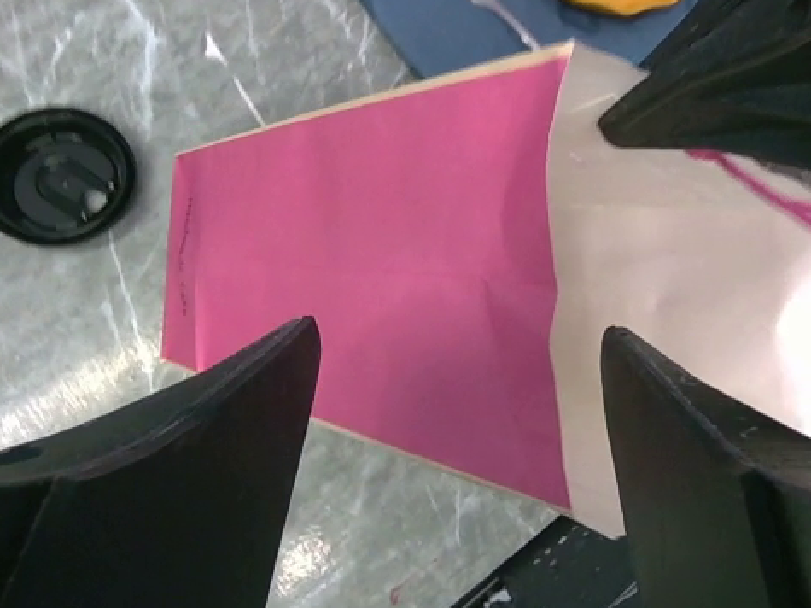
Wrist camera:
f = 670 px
Operator: Left or right: which way must the jaws travel to line up with the black lid near (55, 173)?
Robot: left
Operator: How far forward of the tool tip is the black lid near (55, 173), along the tool axis? A rough figure will do. Don't use digits.
Robot: twenty-two centimetres
